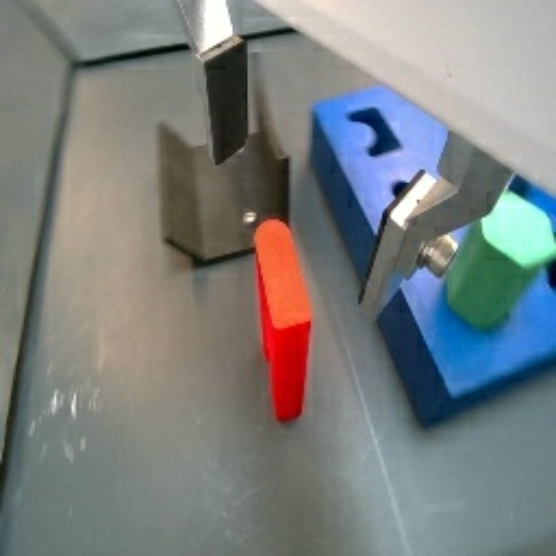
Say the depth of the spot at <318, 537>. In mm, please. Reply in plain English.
In camera coordinates, the spot at <318, 537> has a depth of 209 millimetres.
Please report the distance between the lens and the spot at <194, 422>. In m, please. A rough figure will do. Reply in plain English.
The z-distance from the camera to the spot at <194, 422> is 0.24 metres.
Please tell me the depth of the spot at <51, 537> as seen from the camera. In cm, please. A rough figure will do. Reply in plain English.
The distance from the camera to the spot at <51, 537> is 21 centimetres.
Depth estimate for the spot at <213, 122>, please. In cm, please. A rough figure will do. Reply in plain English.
Looking through the camera, the spot at <213, 122> is about 14 centimetres away.
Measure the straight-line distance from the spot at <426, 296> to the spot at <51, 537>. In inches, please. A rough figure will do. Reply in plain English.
Taking depth into account, the spot at <426, 296> and the spot at <51, 537> are 11 inches apart.
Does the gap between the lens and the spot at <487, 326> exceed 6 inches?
Yes
